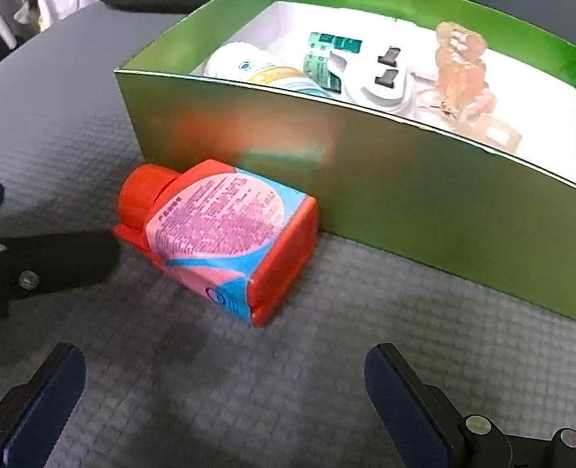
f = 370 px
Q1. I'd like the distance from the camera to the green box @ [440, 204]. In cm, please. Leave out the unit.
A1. 13

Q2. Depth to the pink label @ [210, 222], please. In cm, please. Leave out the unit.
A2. 14

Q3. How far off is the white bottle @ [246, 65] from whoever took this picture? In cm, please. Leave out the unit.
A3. 17

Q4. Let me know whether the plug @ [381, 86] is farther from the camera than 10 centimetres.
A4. Yes

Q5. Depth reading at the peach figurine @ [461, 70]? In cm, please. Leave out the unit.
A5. 19

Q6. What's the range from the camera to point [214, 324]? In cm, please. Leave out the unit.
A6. 14

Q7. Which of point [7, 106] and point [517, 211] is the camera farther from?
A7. point [7, 106]

